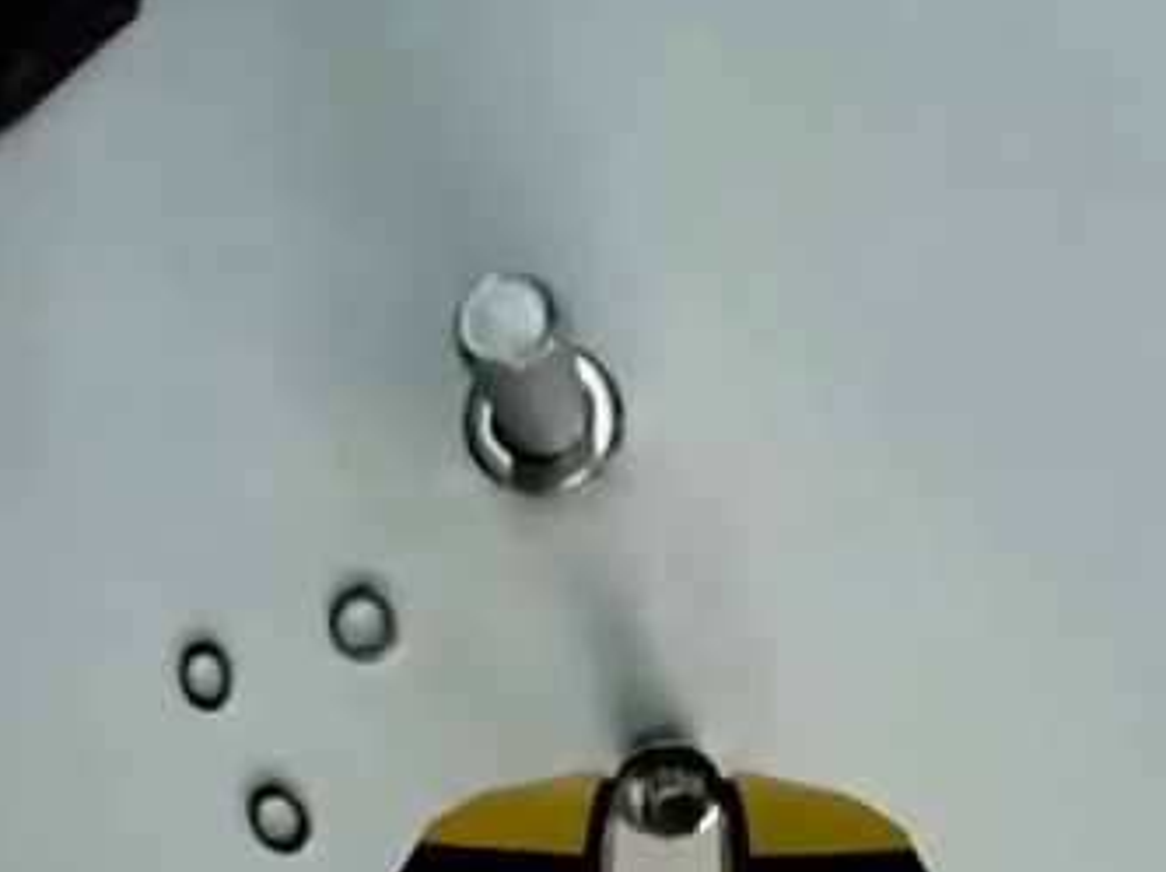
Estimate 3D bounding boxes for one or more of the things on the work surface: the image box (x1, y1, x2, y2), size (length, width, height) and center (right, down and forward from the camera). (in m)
1. silver metal cylinder: [455, 273, 592, 462]; [0.018, 0.018, 0.067]; [-0.008, -0.007, 0.149] m

